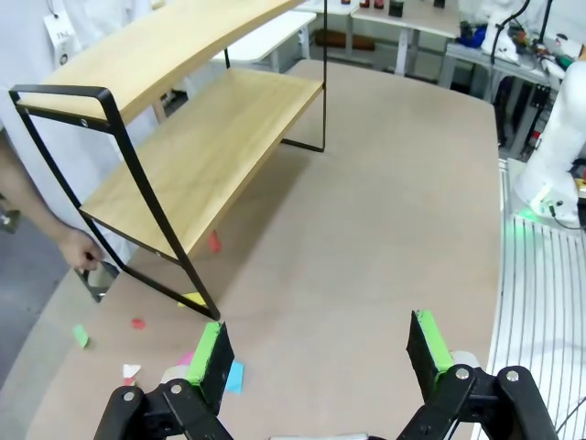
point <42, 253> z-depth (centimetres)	160.5
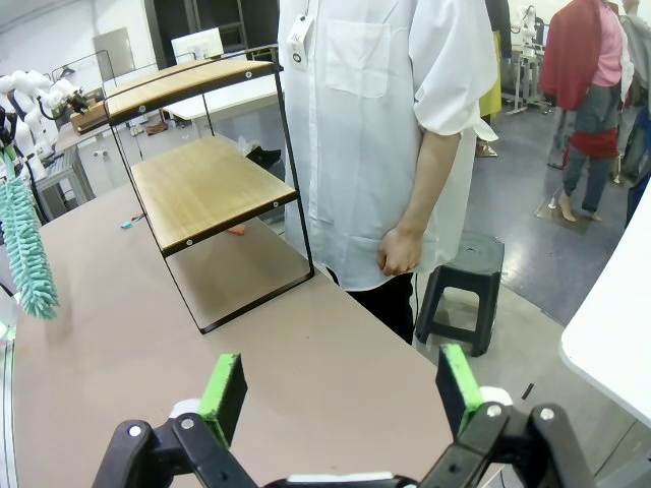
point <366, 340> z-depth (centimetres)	49.3
